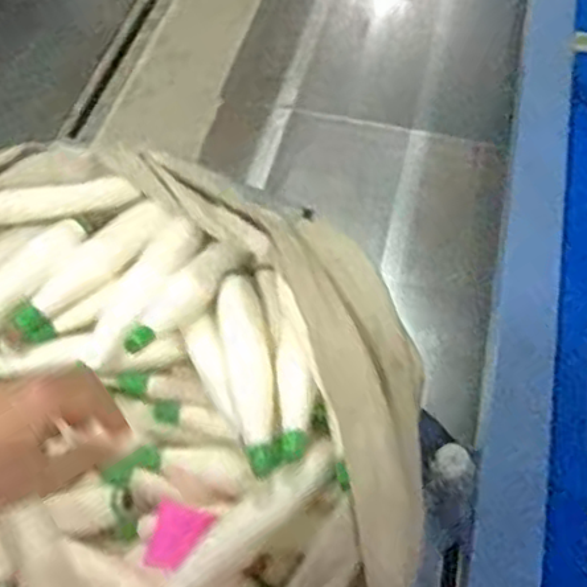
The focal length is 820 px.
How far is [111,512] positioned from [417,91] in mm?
1471

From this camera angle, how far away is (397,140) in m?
1.819

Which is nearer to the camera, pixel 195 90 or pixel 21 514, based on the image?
pixel 21 514

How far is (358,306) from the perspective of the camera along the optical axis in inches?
26.27

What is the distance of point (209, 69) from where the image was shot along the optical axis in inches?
77.97

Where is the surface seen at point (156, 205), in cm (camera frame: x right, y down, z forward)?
(-12.1, -8.0, 74.3)

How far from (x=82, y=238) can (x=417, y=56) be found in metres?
1.456

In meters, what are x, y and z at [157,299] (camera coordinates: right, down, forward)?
(-0.116, 0.004, 0.728)

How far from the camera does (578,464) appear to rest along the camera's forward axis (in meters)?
1.145

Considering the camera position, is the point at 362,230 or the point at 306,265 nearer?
the point at 306,265

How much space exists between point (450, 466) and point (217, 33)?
1.273 meters

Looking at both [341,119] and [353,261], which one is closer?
[353,261]

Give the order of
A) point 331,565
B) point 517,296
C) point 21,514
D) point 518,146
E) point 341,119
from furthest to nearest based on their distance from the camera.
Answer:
point 341,119
point 518,146
point 517,296
point 21,514
point 331,565

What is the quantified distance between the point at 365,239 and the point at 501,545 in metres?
0.714

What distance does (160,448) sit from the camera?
675 millimetres

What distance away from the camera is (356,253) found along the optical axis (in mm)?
709

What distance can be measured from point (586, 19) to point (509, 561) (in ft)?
3.620

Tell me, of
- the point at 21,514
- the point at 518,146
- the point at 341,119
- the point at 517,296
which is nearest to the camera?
the point at 21,514

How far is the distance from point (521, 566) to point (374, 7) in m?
1.495

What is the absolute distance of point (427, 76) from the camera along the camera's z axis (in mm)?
1942

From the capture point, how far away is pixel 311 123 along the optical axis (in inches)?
73.21

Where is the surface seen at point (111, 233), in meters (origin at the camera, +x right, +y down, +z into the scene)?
(-0.158, -0.054, 0.735)

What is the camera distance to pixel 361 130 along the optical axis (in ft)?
6.027
